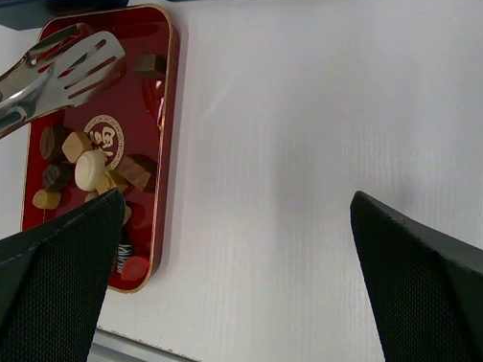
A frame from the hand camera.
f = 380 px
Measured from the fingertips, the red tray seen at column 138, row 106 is 211 millimeters away.
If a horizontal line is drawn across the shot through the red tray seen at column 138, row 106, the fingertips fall below it.
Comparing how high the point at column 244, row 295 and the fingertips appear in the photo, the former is lower.
